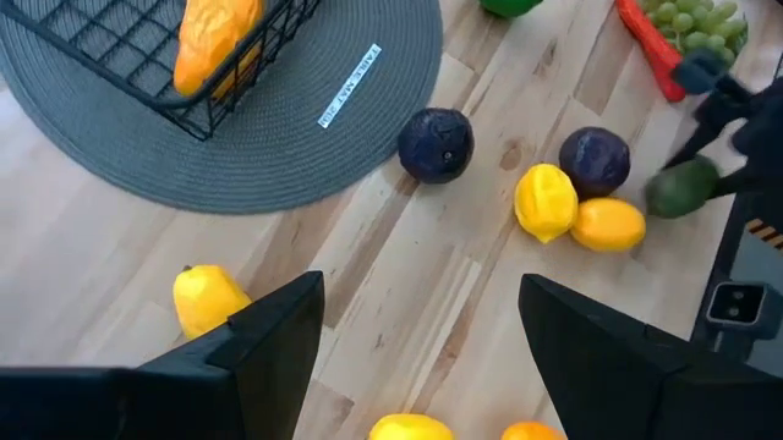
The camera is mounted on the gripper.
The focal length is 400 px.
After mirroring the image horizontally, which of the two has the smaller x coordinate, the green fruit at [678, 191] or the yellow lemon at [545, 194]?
the green fruit
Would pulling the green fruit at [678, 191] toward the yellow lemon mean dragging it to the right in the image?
no
